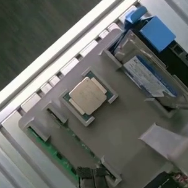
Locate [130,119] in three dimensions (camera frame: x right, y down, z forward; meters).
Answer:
(0.052, 0.036, 0.362)

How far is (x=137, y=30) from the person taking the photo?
0.214 m

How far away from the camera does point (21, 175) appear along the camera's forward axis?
14.30 inches

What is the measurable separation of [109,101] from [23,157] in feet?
0.508

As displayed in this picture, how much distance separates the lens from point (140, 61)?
257 millimetres

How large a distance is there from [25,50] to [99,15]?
2.987 ft

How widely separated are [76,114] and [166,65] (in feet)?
0.554

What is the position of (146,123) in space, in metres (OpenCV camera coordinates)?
(0.077, 0.044, 0.364)

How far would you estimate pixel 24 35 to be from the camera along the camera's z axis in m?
1.206

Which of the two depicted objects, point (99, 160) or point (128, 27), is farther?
point (99, 160)

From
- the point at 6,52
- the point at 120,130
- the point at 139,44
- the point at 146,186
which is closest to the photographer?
the point at 139,44

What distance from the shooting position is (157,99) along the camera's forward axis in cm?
32.5

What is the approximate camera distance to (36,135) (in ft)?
1.104

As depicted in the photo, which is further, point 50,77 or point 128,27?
point 50,77

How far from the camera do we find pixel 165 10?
374 millimetres

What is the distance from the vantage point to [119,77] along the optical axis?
361 millimetres

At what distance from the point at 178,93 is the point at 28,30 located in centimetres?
110.1
